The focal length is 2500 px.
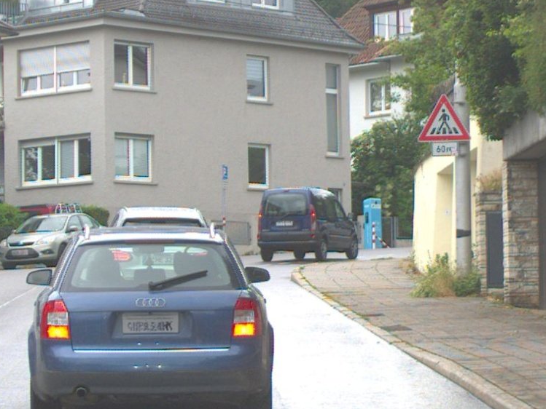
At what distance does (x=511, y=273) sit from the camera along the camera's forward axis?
3870 cm

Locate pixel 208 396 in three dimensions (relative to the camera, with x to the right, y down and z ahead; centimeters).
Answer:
(-43, 128, 1670)

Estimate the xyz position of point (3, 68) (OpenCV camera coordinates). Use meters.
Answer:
(-8.05, -4.05, 74.57)

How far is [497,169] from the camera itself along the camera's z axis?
4261 centimetres

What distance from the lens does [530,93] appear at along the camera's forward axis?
33.4 m

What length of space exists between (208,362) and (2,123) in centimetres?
5851

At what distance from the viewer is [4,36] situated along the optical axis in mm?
74727

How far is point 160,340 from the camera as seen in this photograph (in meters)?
16.6

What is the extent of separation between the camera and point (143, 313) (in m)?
16.5

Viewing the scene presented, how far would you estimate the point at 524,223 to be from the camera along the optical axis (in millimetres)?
36059

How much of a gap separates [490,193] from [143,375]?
26455mm

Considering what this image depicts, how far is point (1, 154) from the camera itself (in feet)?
244

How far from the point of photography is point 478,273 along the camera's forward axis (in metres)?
38.9

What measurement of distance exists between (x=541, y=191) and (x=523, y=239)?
2862 mm

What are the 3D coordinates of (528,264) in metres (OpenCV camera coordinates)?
(3.67, 0.86, 36.00)
